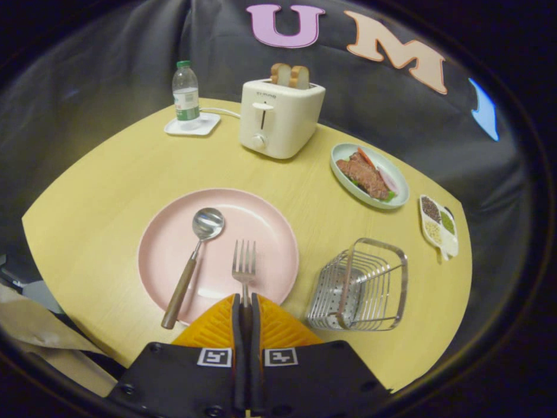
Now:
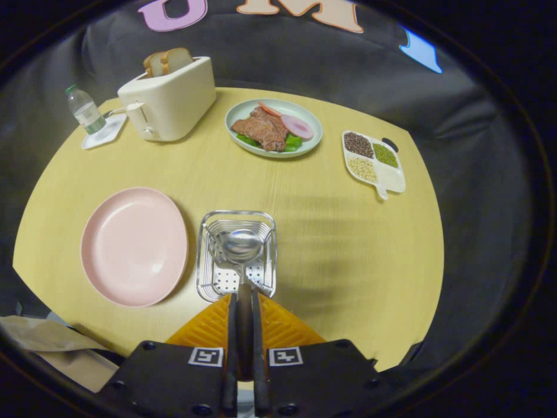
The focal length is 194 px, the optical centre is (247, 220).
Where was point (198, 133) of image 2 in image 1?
[300, 160]
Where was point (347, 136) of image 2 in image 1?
[423, 200]
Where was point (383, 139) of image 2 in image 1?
[445, 207]
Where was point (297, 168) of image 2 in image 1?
[387, 220]
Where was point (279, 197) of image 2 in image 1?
hidden
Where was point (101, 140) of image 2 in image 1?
[189, 131]
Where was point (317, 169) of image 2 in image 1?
[401, 224]
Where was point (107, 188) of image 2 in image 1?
[190, 182]
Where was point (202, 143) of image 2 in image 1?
[306, 171]
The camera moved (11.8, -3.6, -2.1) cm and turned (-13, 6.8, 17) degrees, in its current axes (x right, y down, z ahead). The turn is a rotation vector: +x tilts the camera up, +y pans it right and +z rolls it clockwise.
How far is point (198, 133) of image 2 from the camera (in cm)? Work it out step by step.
Same point in image 1: (300, 160)
Lens distortion: too large to triangulate
Depth ≈ 36.6 cm
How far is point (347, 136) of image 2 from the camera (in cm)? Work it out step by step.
Same point in image 1: (423, 200)
Lens distortion: too large to triangulate
Depth ≈ 35.5 cm
